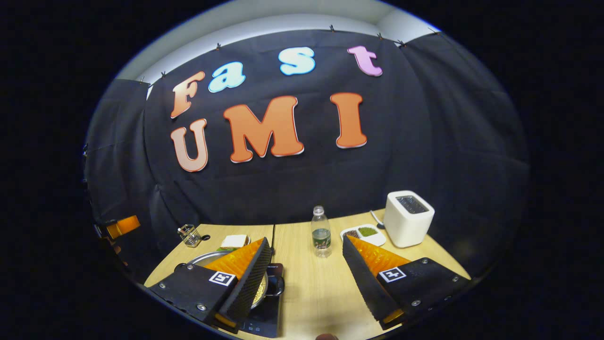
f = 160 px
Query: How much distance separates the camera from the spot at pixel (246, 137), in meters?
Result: The depth is 0.606m.
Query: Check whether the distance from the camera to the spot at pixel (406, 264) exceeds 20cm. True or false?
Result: false
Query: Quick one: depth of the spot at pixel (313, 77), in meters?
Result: Looks like 0.574m.
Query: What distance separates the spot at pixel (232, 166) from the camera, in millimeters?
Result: I'd estimate 631mm.
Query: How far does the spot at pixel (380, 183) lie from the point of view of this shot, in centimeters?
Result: That's 70.8cm.
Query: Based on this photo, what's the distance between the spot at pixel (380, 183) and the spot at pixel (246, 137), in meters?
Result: Straight line: 0.695m.
